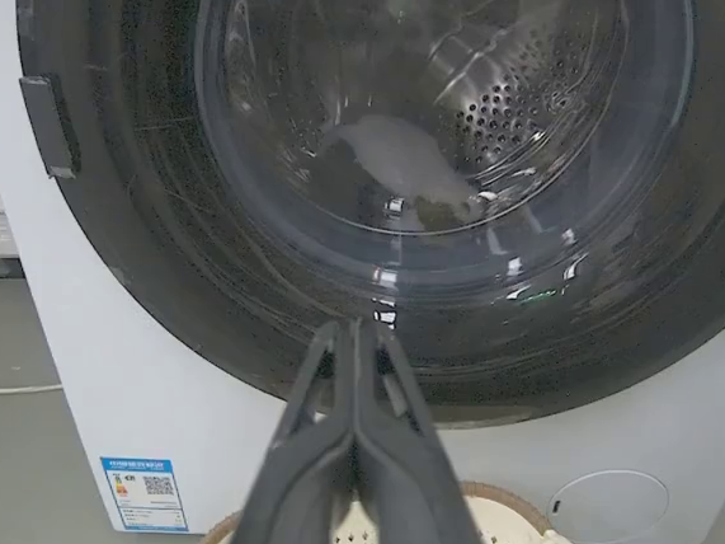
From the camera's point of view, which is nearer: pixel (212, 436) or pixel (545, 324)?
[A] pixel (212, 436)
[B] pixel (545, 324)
[B]

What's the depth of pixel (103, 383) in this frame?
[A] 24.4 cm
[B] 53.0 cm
[B]

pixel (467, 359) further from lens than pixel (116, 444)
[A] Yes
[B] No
[B]

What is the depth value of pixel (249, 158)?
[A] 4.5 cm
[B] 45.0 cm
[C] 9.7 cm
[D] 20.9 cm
[B]

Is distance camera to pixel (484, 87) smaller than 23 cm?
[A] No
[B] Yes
[A]

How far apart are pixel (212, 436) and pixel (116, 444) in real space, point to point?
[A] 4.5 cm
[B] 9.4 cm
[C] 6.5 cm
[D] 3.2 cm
[B]

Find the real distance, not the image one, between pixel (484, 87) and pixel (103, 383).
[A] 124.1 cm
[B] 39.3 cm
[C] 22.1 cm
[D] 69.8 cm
[B]

